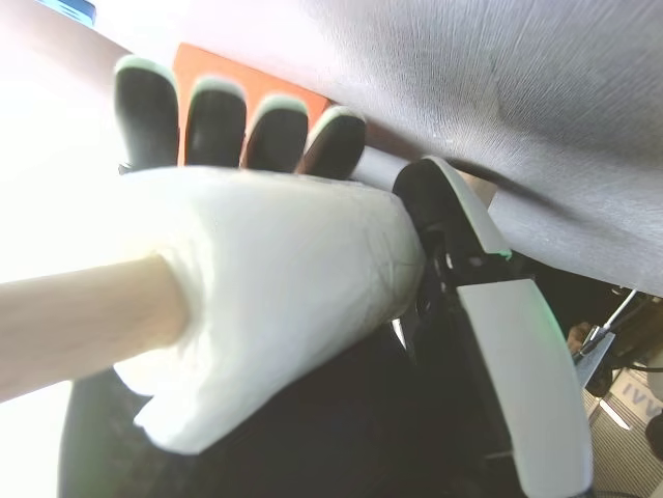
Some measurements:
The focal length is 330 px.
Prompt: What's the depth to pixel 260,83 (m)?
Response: Estimated at 0.188 meters.

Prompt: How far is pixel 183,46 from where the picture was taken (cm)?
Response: It's roughly 19.7 centimeters from the lens.

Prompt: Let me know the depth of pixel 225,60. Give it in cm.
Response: The depth is 19.2 centimeters.

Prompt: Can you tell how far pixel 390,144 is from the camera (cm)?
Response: The camera is 21.9 centimeters from pixel 390,144.

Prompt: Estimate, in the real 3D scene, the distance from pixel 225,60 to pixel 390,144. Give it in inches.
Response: It comes to 4.5 inches.

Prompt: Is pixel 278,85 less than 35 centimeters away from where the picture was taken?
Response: Yes

